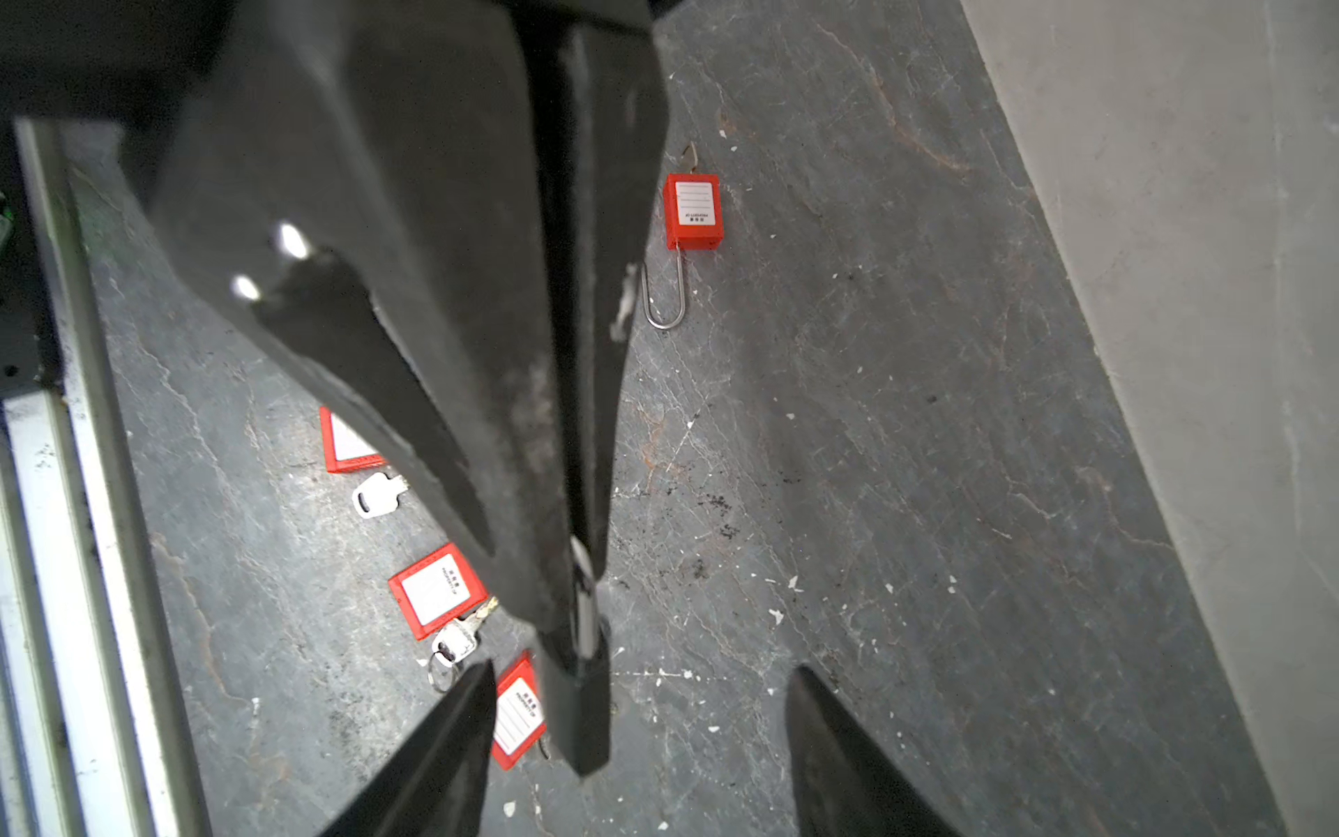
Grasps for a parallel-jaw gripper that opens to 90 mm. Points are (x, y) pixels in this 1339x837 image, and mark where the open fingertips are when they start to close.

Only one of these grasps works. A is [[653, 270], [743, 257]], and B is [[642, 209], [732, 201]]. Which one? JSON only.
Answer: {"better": "B", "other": "slips"}

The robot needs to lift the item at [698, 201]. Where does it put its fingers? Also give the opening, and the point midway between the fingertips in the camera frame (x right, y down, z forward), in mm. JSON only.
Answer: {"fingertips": [[650, 218], [727, 218]], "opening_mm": 60, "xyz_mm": [36, -140, 353]}

